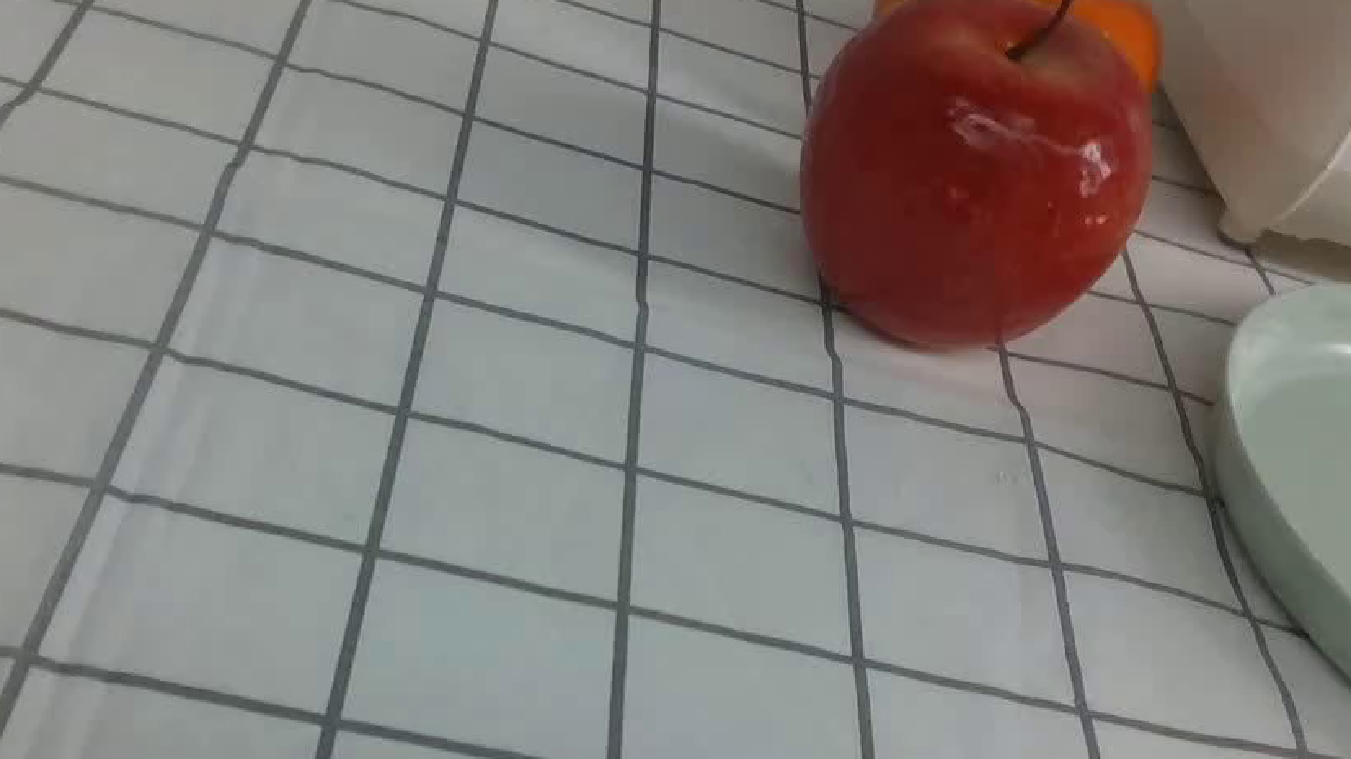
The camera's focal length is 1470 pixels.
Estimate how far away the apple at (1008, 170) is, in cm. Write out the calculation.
Physical span ≈ 7.6 cm
Endpoints: (801, 170), (1151, 170)
Span in pixels = 1151 - 801 = 350 px
Distance = focal length * physical span / span in pixels = 1470 * 7.6 / 350 = 31.9 cm
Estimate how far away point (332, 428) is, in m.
0.278
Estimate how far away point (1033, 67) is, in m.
0.313
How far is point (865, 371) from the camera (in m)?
0.342
